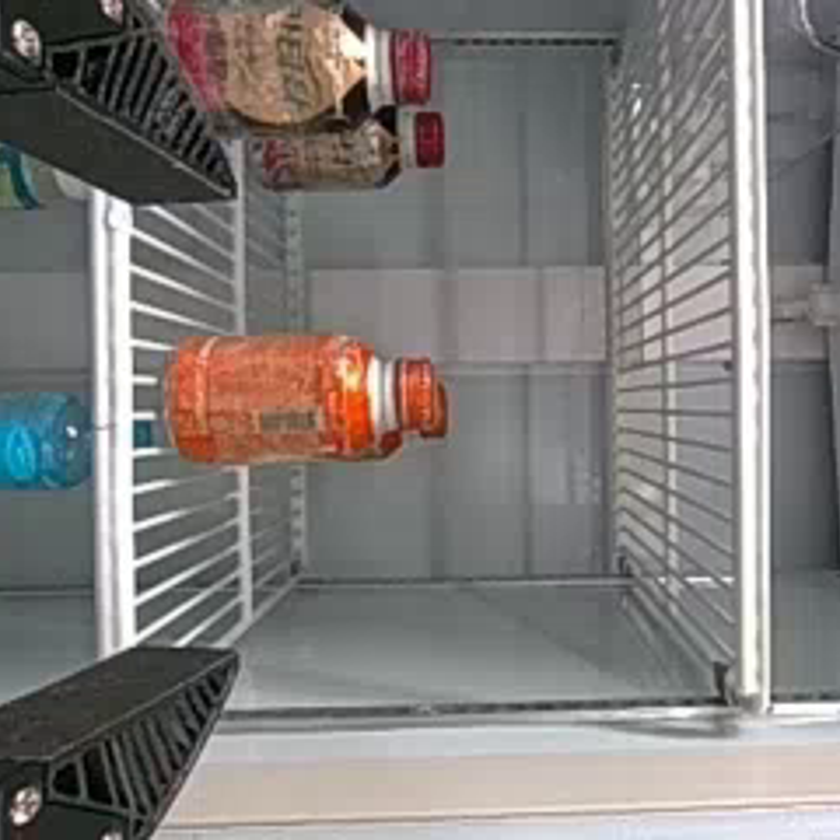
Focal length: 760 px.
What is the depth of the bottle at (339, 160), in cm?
51.9
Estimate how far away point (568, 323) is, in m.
0.667
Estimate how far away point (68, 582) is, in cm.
63.7
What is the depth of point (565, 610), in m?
0.570
